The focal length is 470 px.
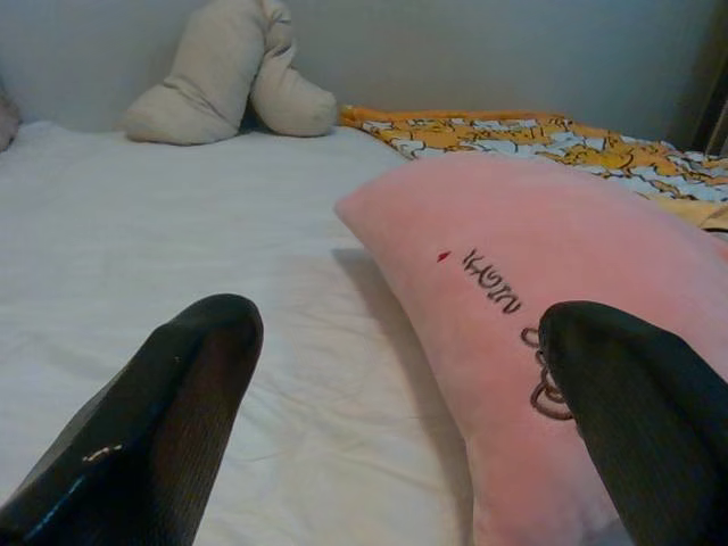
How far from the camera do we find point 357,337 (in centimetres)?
41.2

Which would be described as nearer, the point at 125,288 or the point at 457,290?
the point at 457,290

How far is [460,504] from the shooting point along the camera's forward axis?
0.896ft

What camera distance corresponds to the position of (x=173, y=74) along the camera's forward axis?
1028 mm

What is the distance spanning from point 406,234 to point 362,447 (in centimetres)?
15.9

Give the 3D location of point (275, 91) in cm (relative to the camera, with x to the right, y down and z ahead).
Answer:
(-21.6, -42.2, 107.0)

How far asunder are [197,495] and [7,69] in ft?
4.315

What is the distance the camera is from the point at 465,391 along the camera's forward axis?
0.258m

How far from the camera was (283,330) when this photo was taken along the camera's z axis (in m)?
0.414

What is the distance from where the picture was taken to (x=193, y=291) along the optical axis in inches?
18.31

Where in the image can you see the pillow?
[547, 296]

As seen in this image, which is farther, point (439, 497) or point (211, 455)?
point (439, 497)

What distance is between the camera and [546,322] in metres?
0.104

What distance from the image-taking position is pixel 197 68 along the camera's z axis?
1.004 metres

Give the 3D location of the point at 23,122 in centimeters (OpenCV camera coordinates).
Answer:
(-80.4, -35.4, 107.2)

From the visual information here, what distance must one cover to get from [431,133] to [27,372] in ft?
3.414

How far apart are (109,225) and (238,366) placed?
599 mm

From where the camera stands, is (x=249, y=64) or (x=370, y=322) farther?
(x=249, y=64)
